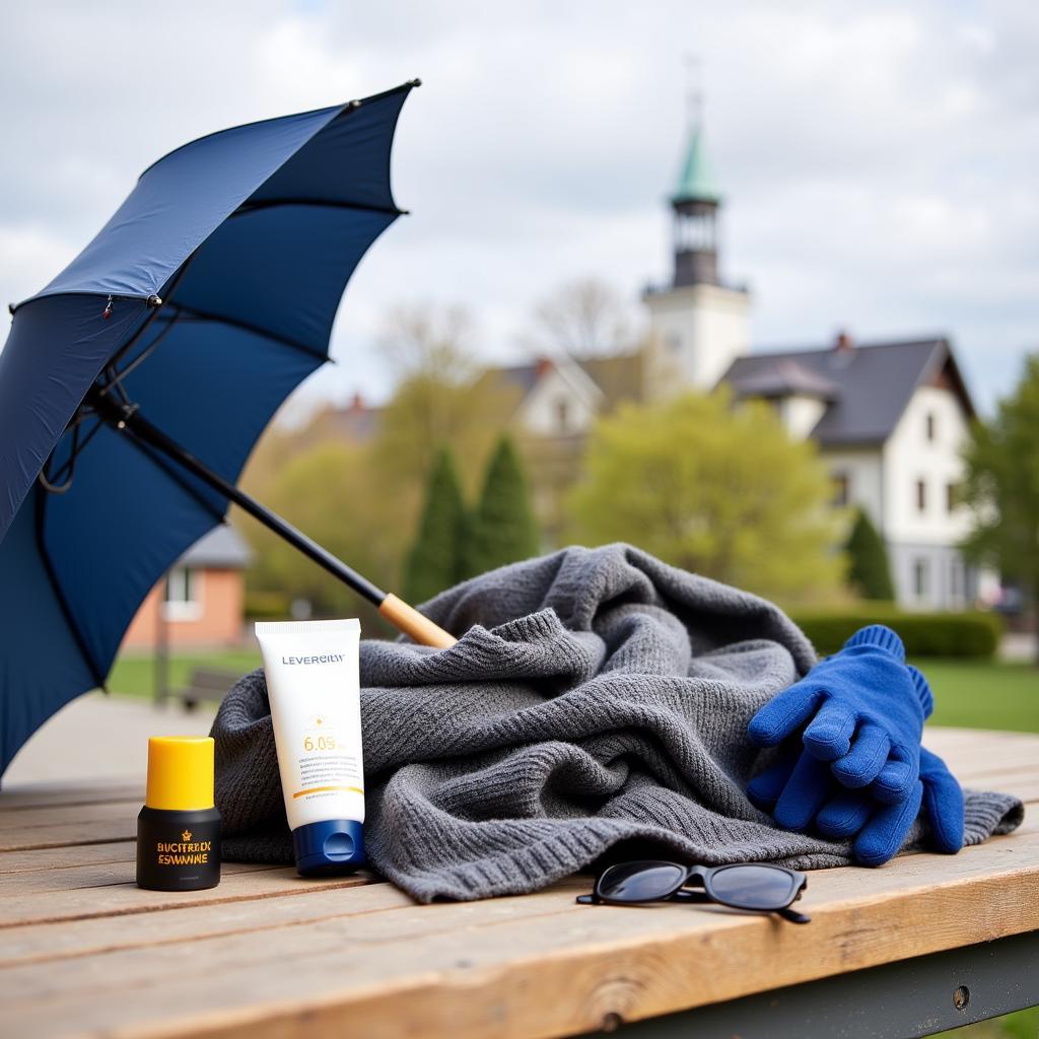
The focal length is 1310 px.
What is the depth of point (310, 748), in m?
1.912
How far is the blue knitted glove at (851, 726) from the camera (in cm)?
207.6
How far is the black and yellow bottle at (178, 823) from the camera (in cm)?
181.4
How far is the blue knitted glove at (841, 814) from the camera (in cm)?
208.8
